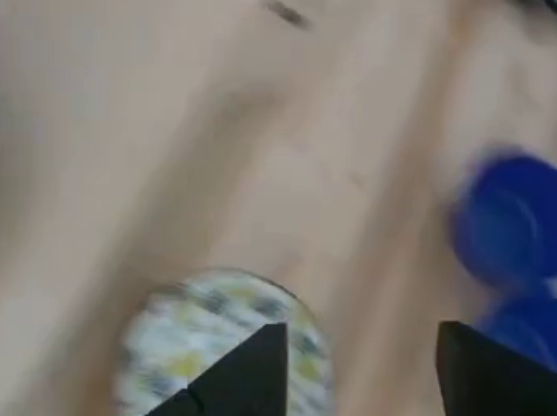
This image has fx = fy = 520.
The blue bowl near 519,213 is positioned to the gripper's right.
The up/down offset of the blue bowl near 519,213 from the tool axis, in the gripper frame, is 0.07 meters down.
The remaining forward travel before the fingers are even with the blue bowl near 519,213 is 0.36 meters.
